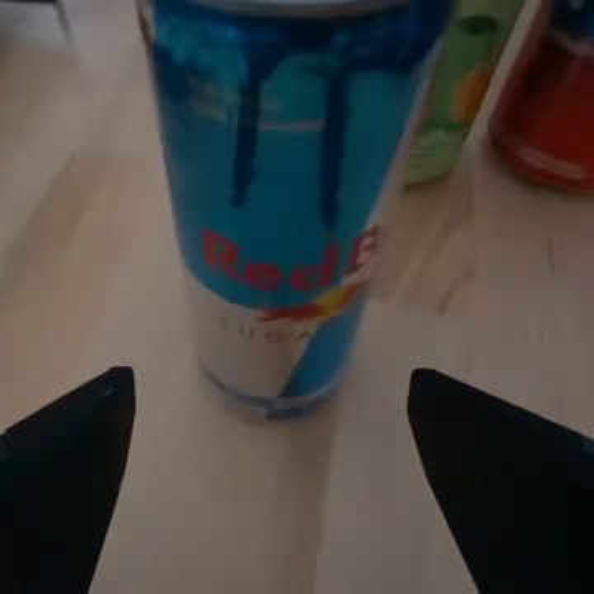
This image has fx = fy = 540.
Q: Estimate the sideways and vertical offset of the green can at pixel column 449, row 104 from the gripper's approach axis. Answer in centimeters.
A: 7.1cm to the right, 5.7cm up
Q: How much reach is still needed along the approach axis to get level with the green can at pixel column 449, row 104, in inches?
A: 4.5in
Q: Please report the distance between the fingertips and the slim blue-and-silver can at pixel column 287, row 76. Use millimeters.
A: 61mm
